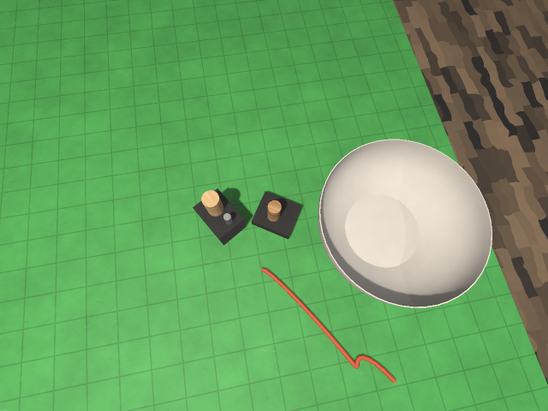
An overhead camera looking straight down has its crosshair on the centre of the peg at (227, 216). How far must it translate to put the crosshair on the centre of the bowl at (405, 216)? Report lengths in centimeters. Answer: 24.6 cm
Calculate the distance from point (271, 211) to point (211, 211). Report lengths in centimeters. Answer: 8.5 cm
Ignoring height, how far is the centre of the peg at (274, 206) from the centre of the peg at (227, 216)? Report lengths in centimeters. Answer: 6.9 cm
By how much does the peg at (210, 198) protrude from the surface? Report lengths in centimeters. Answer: 4.8 cm
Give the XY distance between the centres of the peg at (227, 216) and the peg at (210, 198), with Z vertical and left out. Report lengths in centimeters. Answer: 2.8 cm
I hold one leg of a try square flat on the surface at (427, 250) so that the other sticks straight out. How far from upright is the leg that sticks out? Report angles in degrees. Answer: 32°
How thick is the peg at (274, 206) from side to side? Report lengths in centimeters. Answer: 2.0 cm
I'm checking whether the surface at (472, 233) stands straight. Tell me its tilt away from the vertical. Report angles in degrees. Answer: 19°
